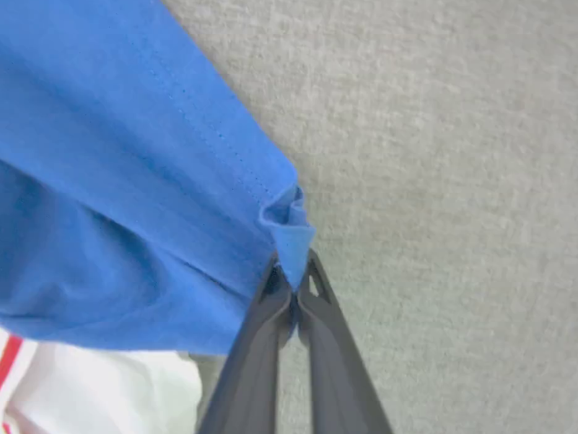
How far are the spot at (x=577, y=339) and the spot at (x=168, y=39) from each other? Measure in mm.

216

Find the depth of the spot at (x=567, y=13). Measure in mm.

118

what is distance of the spot at (x=443, y=405) to the camera
Measure in mm.

136

How far from the camera would you say the spot at (x=577, y=339) is? Measure in mm.

137

Next: the spot at (x=443, y=403) or the spot at (x=34, y=69), which is closer to the camera?

spot at (x=34, y=69)

Work out how far the spot at (x=185, y=149) is from the camera's viewpoint. Measure in mm.

105

What's the as-the-crow-flies distance from the spot at (x=185, y=149) to the spot at (x=443, y=403)? Measure in mm.

154

